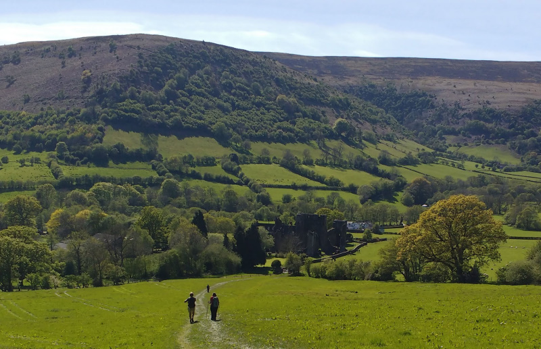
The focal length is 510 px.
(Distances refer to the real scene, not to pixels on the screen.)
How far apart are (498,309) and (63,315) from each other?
34150 mm

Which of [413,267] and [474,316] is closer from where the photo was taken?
[474,316]

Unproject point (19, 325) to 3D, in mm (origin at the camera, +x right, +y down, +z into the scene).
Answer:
(-18411, 11051, 37688)

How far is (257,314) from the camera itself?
117 feet

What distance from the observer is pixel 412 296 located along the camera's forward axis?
46438 millimetres

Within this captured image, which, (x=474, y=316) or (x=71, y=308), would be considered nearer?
(x=474, y=316)

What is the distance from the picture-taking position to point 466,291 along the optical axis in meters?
46.9

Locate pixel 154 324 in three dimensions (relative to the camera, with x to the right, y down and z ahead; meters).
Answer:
(-7.46, 9.66, 33.09)

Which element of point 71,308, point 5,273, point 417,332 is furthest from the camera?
point 5,273

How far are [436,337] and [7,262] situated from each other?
206 ft

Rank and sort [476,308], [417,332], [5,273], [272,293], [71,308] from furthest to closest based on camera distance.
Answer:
[5,273] > [272,293] > [71,308] > [476,308] > [417,332]

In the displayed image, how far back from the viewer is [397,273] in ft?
246

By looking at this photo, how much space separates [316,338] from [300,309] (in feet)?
39.4

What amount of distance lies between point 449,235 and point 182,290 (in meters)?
33.2

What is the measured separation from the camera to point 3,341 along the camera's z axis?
28.4 m

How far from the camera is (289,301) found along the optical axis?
45.1 meters

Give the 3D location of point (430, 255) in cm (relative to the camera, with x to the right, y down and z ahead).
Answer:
(1962, 996, 6309)

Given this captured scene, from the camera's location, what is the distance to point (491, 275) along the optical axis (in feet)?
236

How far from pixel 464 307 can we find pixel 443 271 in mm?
31894

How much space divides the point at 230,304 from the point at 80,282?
38778 mm

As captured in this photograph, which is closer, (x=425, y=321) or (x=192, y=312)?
(x=425, y=321)

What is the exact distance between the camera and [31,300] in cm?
5222

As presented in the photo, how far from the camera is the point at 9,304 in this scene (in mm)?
48812
